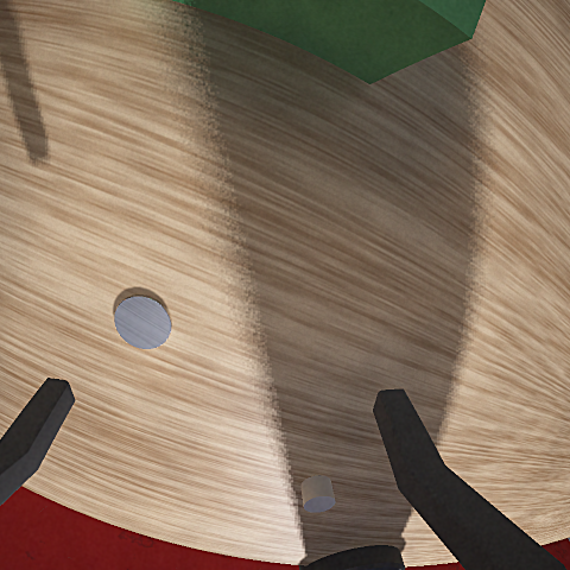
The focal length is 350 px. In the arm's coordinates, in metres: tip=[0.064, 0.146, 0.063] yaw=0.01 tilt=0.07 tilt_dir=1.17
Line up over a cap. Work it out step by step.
Cap: at (317, 494)
Where the gripper would land: (225, 328)
Gap right in the picture ≈ 0.046 m
Gap up in the picture ≈ -0.092 m
Picture right, in the arm's axes = (cos(yaw), sin(yaw)) = (cos(0.01), sin(0.01)) = (1.000, 0.010)
Picture up, in the arm's axes = (-sin(yaw), cos(yaw)) = (-0.010, 1.000)
Move = gap right * picture right + gap up * picture up = 0.046 * (1.000, 0.010) + (-0.092) * (-0.010, 1.000) = (0.047, -0.092) m
New position = tip + move = (0.064, 0.146) + (0.047, -0.092) = (0.111, 0.054) m
Distance to move = sqrt(0.047^2 + (-0.092)^2) = 0.103 m
Lined up before the move (within 0.02 m)? 0.103 >= 0.02, so no
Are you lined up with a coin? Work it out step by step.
Coin: at (143, 322)
Where the gripper would land: (225, 328)
Gap right in the picture ≈ -0.031 m
Gap up in the picture ≈ 0.003 m
Picture right, in the arm's axes = (cos(yaw), sin(yaw)) = (cos(0.01), sin(0.01)) = (1.000, 0.010)
Picture up, in the arm's axes = (-sin(yaw), cos(yaw)) = (-0.010, 1.000)
Move = gap right * picture right + gap up * picture up = -0.031 * (1.000, 0.010) + 0.003 * (-0.010, 1.000) = (-0.031, 0.003) m
New position = tip + move = (0.064, 0.146) + (-0.031, 0.003) = (0.033, 0.149) m
Distance to move = sqrt((-0.031)^2 + 0.003^2) = 0.031 m
Lined up (within 0.02 m)? 0.031 >= 0.02, so no
